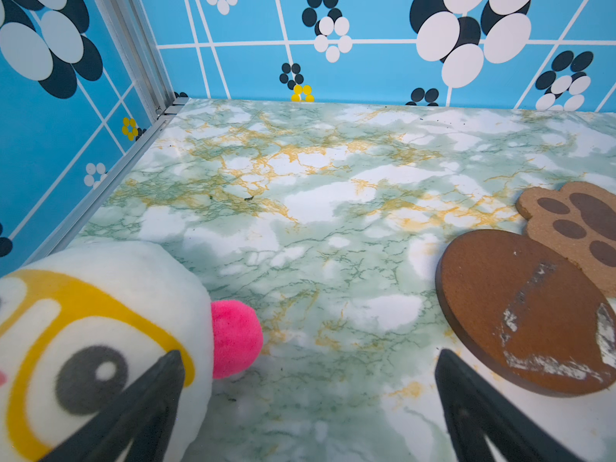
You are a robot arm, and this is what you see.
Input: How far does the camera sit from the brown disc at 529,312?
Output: It's 7.3 inches away.
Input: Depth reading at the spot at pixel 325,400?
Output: 6.4 inches or so.
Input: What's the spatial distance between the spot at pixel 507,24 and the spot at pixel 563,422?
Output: Just about 16.7 inches.
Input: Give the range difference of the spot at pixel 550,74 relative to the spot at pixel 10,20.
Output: I'd say 5.7 inches.
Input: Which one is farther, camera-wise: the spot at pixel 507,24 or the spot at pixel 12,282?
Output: The spot at pixel 507,24 is the farther one.
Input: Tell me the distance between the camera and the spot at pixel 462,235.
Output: 8.7 inches, roughly.
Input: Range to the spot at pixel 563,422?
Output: About 6.3 inches from the camera.
